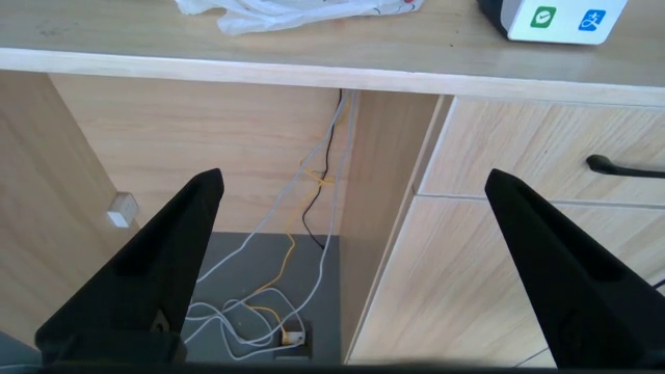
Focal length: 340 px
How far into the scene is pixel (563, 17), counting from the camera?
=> 0.286 meters.
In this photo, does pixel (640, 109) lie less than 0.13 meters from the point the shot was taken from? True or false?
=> False.
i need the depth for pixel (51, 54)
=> 0.272 meters.
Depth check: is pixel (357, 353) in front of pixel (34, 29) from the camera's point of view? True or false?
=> False.
